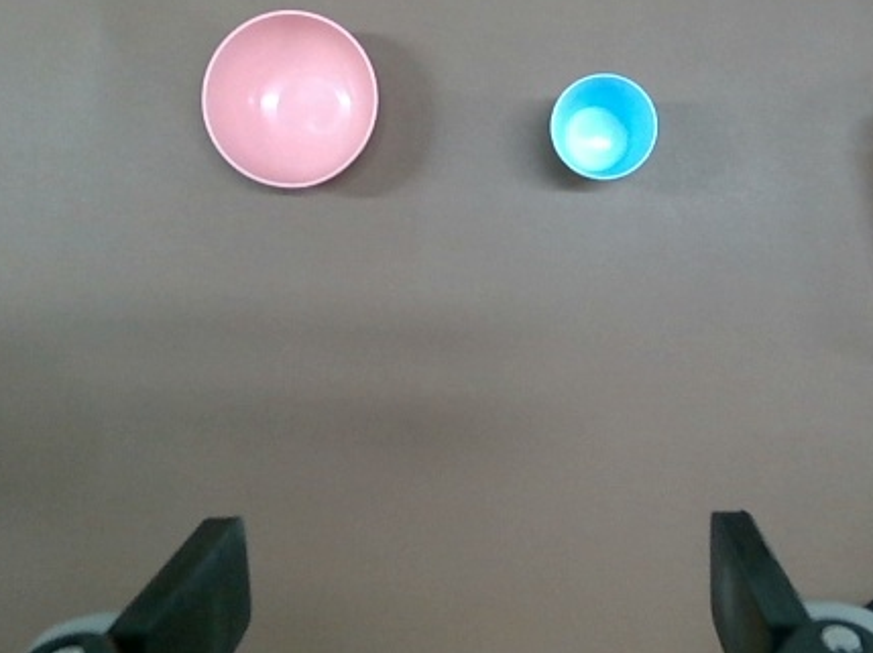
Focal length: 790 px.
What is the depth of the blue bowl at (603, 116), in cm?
61.9
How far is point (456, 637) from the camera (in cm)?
65.5
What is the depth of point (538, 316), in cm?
65.2
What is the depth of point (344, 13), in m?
0.651
